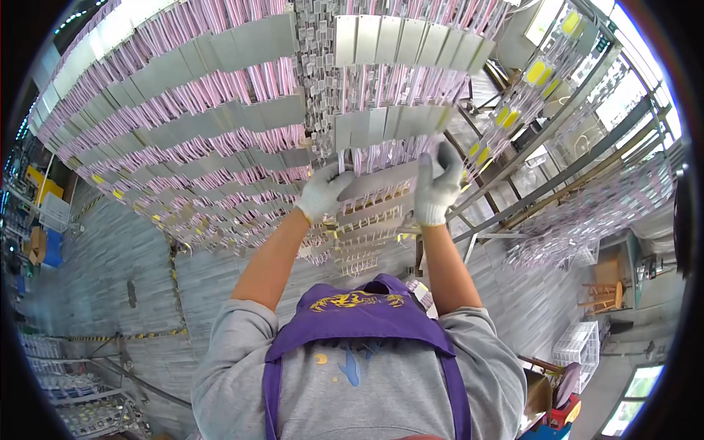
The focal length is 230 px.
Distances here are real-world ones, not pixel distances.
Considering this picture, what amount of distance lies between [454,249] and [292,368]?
13.05 inches

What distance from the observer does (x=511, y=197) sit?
1644 mm

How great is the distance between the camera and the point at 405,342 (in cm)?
24.5

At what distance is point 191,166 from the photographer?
0.506 m

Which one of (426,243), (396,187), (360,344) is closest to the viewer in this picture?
(360,344)

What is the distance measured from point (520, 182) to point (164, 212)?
2786 millimetres

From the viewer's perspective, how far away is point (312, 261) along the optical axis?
142.4 cm

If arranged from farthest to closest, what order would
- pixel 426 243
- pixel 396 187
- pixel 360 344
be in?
pixel 396 187 → pixel 426 243 → pixel 360 344

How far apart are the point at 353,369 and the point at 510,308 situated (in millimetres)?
1807

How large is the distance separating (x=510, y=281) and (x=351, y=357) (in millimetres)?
1793

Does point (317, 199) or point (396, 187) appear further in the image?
point (396, 187)

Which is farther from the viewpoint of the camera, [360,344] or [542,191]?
[542,191]

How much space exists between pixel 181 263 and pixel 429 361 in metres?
1.675

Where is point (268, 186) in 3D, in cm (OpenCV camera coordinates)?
(-24.6, -11.3, 66.2)

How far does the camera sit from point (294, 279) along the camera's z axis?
4.734 ft

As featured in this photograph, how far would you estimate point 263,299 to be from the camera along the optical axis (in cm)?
34.3

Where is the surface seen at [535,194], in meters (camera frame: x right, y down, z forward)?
(0.750, -0.111, 0.670)

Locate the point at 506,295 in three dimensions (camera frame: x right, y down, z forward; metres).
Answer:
(1.227, 0.568, 1.379)

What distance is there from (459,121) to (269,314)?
88.78 inches

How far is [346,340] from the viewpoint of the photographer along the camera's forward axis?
0.250 meters

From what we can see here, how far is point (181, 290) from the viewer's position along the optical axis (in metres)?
1.237

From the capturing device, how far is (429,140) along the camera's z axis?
471 millimetres
